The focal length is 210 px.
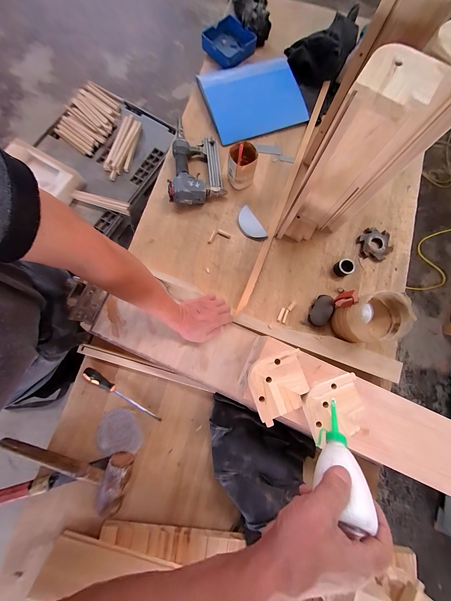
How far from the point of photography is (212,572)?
20.9cm

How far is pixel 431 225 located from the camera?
1.509 metres

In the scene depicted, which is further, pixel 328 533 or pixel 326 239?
pixel 326 239

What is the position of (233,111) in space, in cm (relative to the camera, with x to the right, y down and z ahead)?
(3.1, -71.3, 77.3)

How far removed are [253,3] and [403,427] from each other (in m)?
1.232

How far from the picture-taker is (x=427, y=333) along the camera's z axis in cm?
134.2

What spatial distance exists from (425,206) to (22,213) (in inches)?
87.87

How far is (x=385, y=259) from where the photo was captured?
0.621 m

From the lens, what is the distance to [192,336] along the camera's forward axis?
473 millimetres

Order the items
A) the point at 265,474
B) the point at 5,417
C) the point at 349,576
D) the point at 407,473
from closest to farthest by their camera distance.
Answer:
1. the point at 349,576
2. the point at 407,473
3. the point at 265,474
4. the point at 5,417

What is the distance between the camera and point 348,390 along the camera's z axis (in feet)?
1.175

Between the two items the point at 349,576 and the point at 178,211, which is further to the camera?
the point at 178,211

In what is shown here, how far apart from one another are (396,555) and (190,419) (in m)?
0.552

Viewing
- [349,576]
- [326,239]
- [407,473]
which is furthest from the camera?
[326,239]

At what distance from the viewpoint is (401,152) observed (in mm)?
375

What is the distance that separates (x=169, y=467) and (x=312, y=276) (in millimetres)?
646

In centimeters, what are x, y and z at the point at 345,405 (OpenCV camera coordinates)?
(20.6, 17.9, 35.2)

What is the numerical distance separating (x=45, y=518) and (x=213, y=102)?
1.370 metres

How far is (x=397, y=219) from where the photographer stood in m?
0.650

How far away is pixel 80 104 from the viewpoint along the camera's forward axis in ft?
4.156

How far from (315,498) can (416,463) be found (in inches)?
11.14

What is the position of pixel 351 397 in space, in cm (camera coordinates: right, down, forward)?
(21.8, 16.9, 35.6)

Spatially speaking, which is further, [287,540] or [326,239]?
[326,239]
